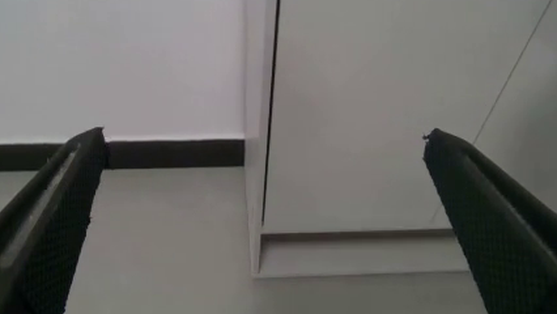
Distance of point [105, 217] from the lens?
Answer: About 639 millimetres.
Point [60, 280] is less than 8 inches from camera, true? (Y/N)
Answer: Y.
